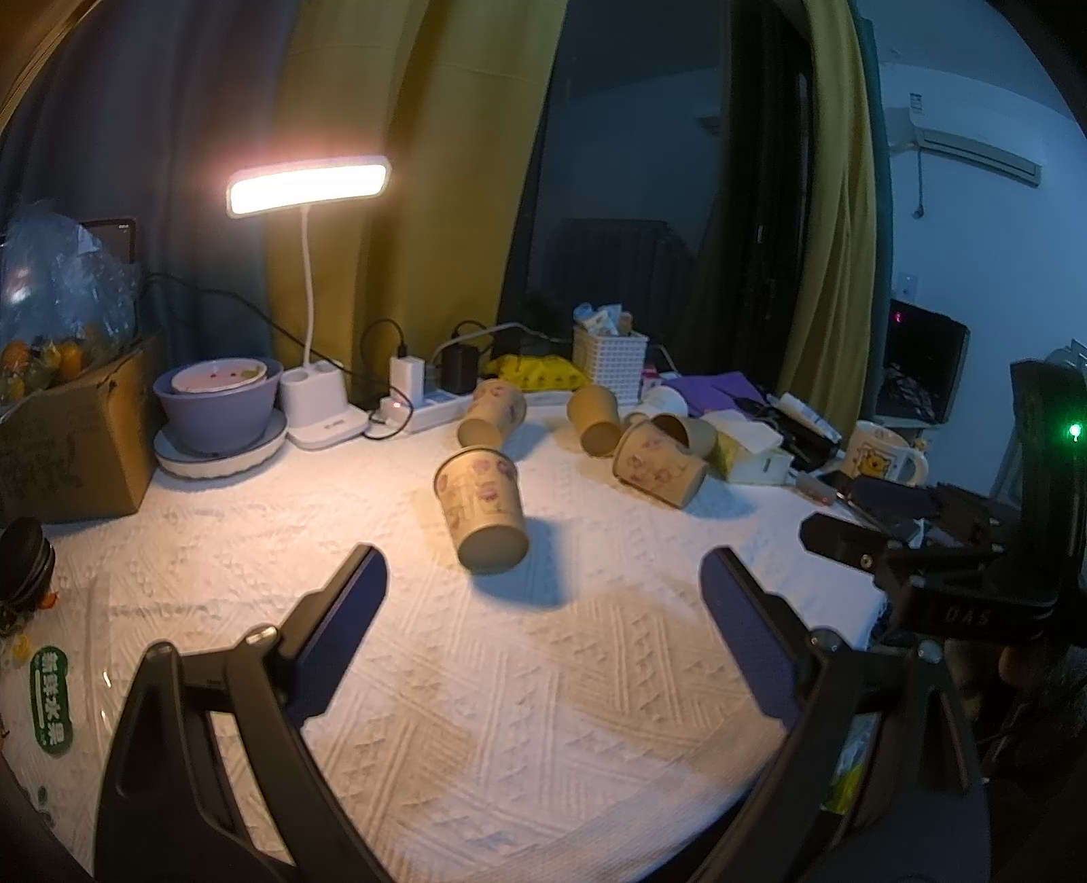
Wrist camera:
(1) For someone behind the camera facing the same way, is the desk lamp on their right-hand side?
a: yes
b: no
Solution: b: no
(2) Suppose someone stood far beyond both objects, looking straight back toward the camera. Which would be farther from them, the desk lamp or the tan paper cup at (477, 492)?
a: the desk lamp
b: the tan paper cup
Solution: b: the tan paper cup
